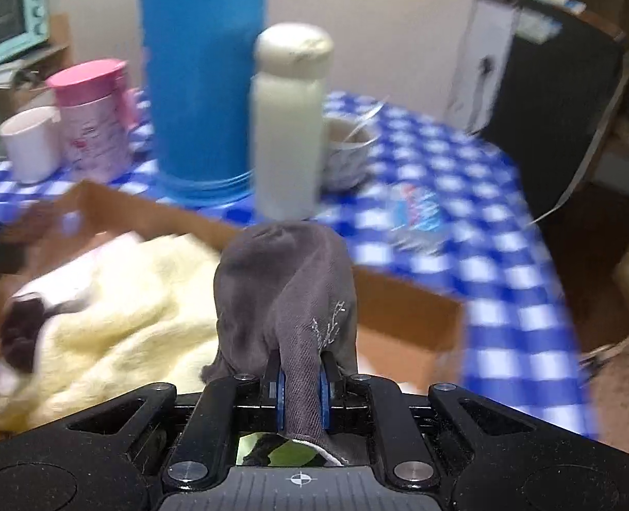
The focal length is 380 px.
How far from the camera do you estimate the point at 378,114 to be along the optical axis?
0.634 meters

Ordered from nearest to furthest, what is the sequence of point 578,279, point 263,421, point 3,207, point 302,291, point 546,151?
point 263,421
point 302,291
point 3,207
point 546,151
point 578,279

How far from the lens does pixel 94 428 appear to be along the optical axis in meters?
0.066

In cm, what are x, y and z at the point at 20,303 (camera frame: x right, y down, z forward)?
(-20.1, 3.1, 20.7)

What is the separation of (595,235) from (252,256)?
7.925ft

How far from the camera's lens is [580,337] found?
1.294 metres

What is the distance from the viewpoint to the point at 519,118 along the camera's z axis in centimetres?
69.5

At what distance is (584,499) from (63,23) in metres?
1.448

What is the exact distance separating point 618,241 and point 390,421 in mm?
2612

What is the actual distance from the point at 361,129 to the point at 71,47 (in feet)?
3.778

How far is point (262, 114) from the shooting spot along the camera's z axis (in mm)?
318

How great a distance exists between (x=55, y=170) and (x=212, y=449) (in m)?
0.510

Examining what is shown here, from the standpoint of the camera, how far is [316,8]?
2.874 ft

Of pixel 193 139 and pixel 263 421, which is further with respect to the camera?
pixel 193 139

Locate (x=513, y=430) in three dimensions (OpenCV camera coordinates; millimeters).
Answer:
(42, 36, 67)

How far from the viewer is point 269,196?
0.370 metres

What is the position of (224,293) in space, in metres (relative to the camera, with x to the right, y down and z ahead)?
(-0.039, 0.016, 0.163)

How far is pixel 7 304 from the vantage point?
0.799 feet

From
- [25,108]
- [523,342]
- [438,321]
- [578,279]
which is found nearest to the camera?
[438,321]

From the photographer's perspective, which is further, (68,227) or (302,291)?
(68,227)

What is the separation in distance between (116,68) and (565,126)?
2.756 ft

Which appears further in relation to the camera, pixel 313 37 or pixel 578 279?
pixel 578 279

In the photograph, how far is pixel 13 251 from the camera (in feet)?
0.512
